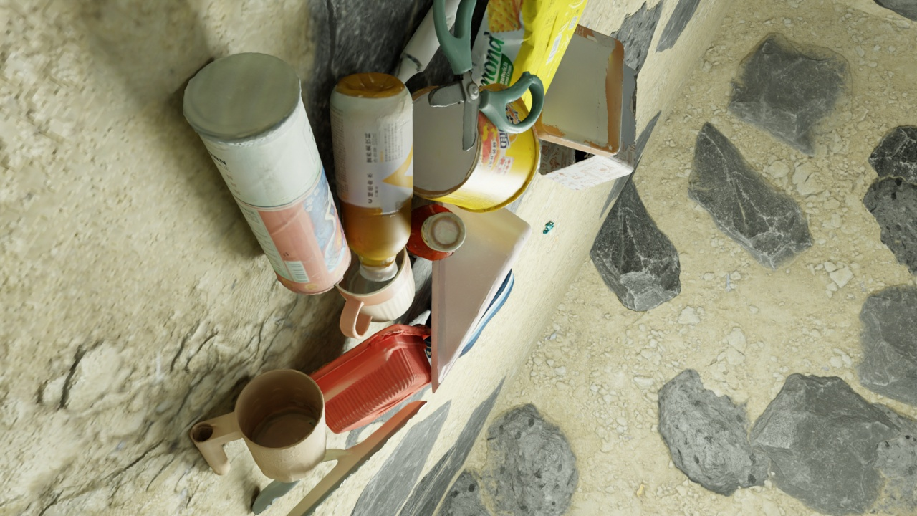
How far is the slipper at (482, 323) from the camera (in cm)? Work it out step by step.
Edge pixels: (423, 341), (510, 293)
Real span across the line of sight ≈ 16.5 cm
Span in pixels = √((510 − 423)² + (341 − 293)²) = 99 px
Focal length ≈ 660 px
Depth = focal length × real span / span in pixels = 660 × 16.5 / 99 = 110.0 cm
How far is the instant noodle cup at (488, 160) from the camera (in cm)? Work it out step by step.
Edge pixels: (413, 149), (539, 149)
Real span across the line of sight ≈ 13.1 cm
Span in pixels = 539 − 413 = 126 px
Depth = focal length × real span / span in pixels = 660 × 13.1 / 126 = 68.6 cm
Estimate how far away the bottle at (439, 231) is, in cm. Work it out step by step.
Edge pixels: (410, 232), (465, 231)
Real span across the line of sight ≈ 5.5 cm
Span in pixels = √((465 − 410)² + (232 − 231)²) = 55 px
Depth = focal length × real span / span in pixels = 660 × 5.5 / 55 = 66.0 cm
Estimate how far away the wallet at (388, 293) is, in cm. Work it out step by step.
Edge pixels: (336, 287), (411, 264)
Real span across the line of sight ≈ 9.9 cm
Span in pixels = √((411 − 336)² + (287 − 264)²) = 78 px
Depth = focal length × real span / span in pixels = 660 × 9.9 / 78 = 83.8 cm
